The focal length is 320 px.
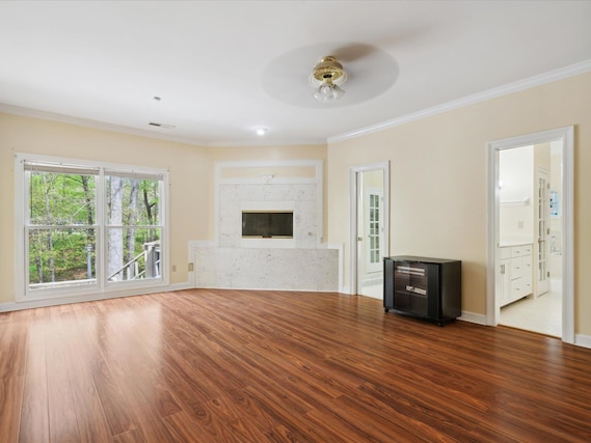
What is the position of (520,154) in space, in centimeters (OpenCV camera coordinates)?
(366, -110, 535)

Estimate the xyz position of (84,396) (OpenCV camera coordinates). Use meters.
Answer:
(-1.44, 1.20, 2.18)

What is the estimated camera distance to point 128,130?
521cm

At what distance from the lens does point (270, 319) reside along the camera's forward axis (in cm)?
402

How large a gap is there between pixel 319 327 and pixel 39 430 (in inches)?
101

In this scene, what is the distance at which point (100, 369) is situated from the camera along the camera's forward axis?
259cm

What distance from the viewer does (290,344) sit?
316cm

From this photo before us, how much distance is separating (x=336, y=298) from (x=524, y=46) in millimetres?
3850

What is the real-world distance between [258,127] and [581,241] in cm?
420

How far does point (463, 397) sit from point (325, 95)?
2.79 m

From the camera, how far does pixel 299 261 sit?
578cm

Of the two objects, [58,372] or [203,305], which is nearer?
[58,372]

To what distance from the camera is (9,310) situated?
426cm

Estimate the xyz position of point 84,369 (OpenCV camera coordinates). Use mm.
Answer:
(-1710, 1203, 2592)

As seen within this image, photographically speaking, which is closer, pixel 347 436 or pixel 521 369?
pixel 347 436

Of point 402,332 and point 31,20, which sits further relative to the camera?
point 402,332

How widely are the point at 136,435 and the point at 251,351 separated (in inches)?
51.1

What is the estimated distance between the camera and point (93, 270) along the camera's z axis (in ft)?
16.3

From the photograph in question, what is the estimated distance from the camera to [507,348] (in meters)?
3.14

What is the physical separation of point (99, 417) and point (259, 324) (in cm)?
201

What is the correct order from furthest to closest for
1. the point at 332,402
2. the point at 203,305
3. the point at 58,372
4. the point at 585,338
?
the point at 203,305 → the point at 585,338 → the point at 58,372 → the point at 332,402

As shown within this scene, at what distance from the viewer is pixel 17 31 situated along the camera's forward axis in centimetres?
258

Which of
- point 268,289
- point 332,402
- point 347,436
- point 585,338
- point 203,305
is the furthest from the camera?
point 268,289
